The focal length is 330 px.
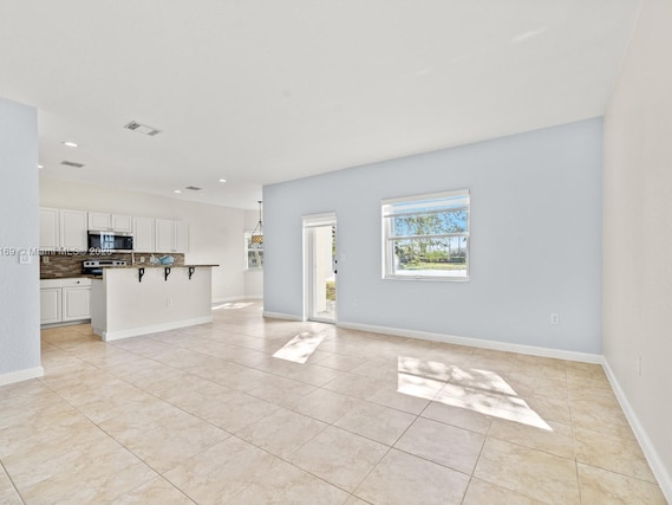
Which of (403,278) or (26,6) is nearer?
(26,6)

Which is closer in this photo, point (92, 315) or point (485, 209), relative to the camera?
point (485, 209)

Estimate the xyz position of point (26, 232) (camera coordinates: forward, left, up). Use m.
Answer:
(3.28, 3.02, 0.20)

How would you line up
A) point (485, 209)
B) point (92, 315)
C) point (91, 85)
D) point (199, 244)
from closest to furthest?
1. point (91, 85)
2. point (485, 209)
3. point (92, 315)
4. point (199, 244)

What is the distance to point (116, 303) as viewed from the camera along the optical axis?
4999 mm

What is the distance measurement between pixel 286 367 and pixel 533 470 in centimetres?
241

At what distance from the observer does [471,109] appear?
341cm

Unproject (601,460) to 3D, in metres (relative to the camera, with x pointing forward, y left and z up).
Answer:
(1.91, -1.54, -1.20)

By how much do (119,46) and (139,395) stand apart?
2770 mm

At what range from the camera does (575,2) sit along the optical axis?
79.5 inches

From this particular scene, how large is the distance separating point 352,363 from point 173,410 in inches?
71.9

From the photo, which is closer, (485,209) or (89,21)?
(89,21)

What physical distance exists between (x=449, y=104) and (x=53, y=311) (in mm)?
6930

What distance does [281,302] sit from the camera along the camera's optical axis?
6.51 meters

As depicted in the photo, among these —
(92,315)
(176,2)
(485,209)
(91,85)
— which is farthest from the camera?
(92,315)

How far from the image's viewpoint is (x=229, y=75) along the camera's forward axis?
2807 mm

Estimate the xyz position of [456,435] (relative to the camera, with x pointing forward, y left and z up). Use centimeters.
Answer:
(220, -80, -121)

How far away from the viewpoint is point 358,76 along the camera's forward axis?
2.82m

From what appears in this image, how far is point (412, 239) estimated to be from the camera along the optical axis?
4.94 m

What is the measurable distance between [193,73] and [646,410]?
3.99 metres

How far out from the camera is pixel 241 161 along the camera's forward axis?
5174mm

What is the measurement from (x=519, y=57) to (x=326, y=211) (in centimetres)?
372

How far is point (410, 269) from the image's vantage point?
4.99m
